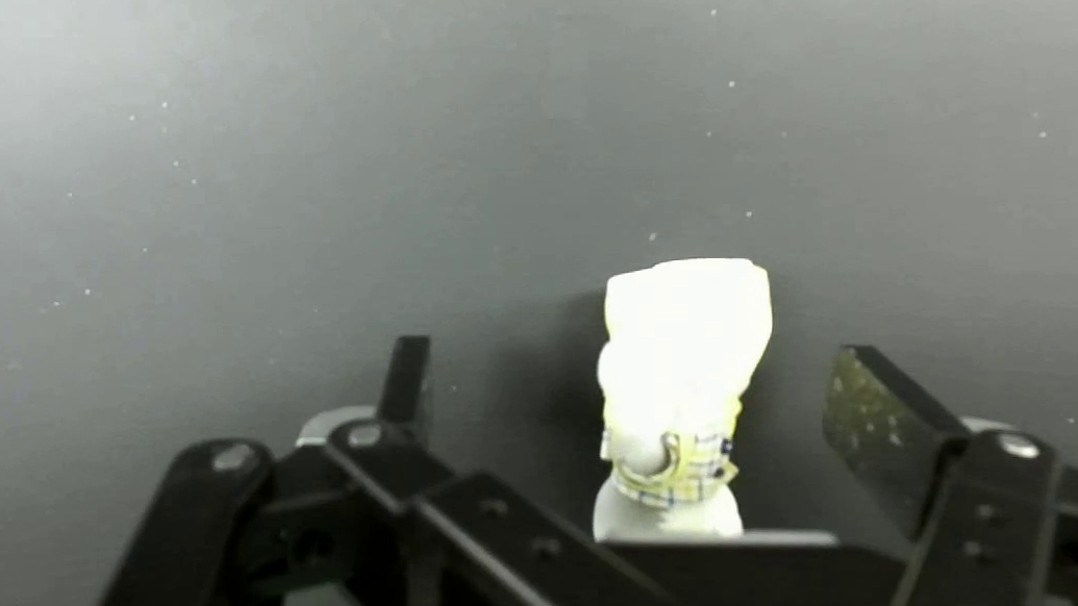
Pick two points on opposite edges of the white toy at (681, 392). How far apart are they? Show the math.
Physical size ≈ 3.3 cm
Opposite edges: (599, 383), (741, 399)
Size in pixels = sqrt((741 - 599)^2 + (399 - 383)^2) = 143 px
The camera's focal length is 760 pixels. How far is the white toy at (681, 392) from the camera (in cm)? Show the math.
Depth = focal length * physical size / size in pixels = 760 * 3.3 / 143 = 17.5 cm
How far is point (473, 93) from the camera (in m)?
0.19
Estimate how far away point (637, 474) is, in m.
0.18
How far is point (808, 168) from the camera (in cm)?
18.9
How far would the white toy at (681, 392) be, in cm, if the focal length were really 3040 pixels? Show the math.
Depth = focal length * physical size / size in pixels = 3040 * 3.3 / 143 = 70.2 cm
